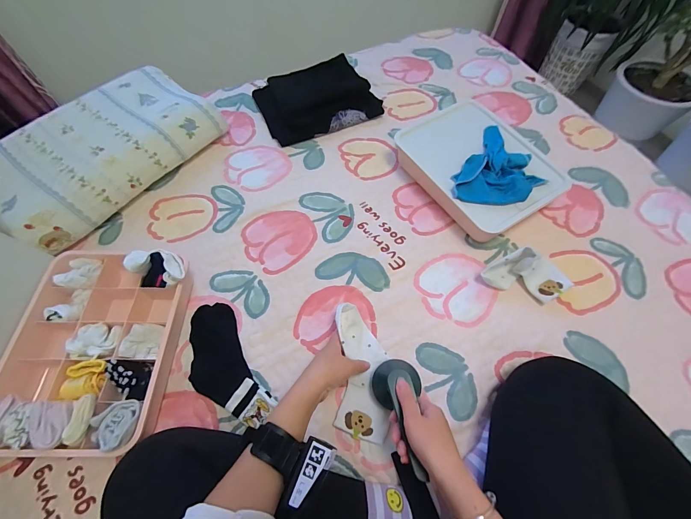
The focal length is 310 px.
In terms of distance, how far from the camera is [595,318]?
0.539 meters

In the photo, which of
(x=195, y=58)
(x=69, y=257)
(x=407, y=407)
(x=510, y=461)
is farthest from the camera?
(x=195, y=58)

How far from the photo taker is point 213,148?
0.743m

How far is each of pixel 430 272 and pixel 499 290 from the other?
0.128m

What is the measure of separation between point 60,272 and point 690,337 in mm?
1086

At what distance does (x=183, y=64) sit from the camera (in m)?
1.998

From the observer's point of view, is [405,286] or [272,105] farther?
[272,105]

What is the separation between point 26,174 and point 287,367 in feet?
2.079

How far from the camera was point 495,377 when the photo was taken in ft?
1.629

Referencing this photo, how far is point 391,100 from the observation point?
32.29 inches

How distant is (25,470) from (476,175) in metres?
0.855

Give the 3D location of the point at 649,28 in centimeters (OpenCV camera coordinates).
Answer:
(108.9, -82.6, 109.9)

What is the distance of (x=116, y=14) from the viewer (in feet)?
5.182

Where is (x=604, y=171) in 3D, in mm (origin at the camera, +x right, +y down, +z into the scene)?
(572, -195, 678)

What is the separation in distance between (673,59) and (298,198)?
1.471 meters

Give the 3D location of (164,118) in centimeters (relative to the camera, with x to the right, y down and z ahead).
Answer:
(-39.8, -31.0, 67.6)

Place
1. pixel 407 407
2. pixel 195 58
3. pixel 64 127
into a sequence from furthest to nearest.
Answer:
pixel 195 58
pixel 64 127
pixel 407 407

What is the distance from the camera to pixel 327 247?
621 millimetres

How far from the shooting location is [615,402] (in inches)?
15.35

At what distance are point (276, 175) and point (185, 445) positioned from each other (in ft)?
1.767

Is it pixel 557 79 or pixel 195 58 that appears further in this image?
pixel 195 58

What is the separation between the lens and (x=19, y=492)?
419 millimetres

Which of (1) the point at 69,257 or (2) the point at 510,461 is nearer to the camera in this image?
(2) the point at 510,461
